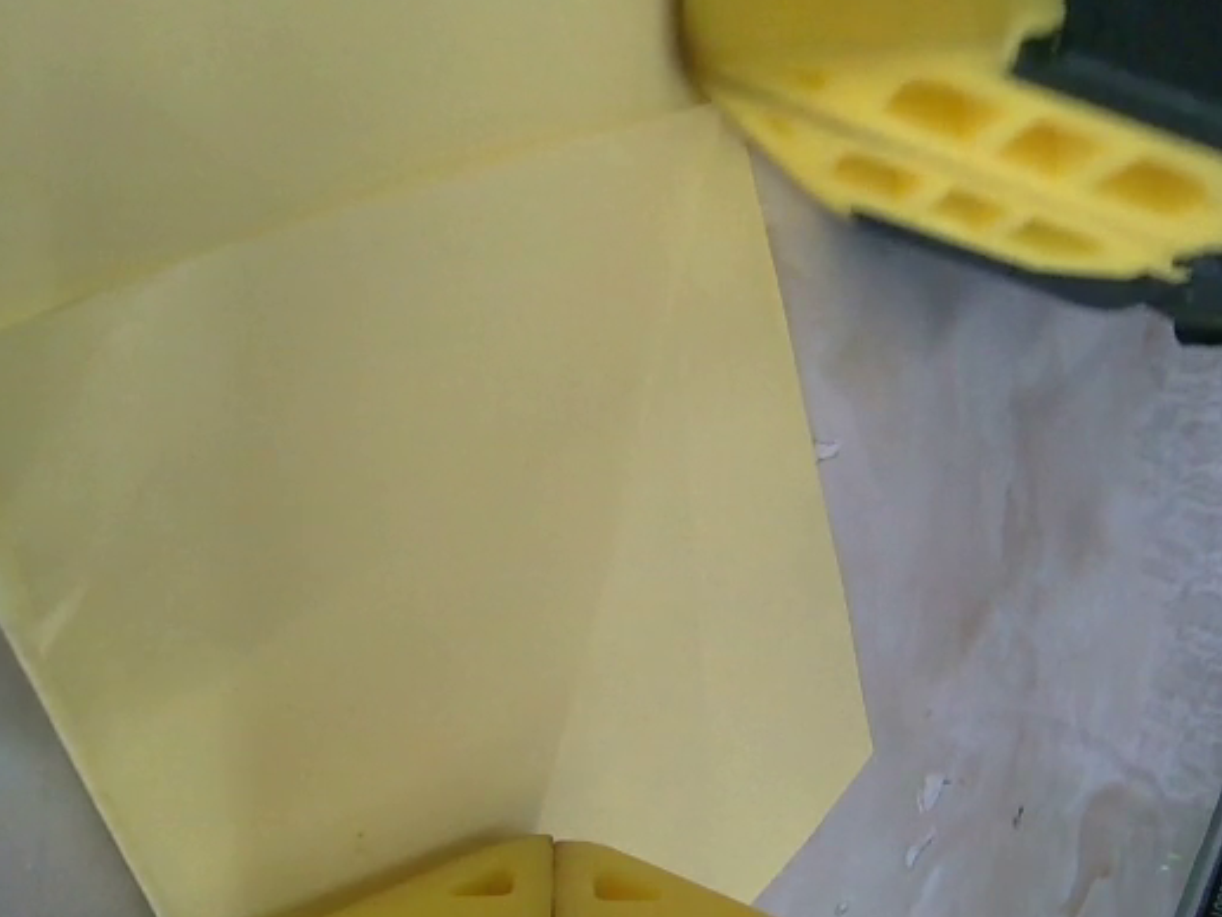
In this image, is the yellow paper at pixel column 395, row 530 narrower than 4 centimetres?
No.
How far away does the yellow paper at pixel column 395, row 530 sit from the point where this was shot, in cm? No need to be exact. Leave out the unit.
8
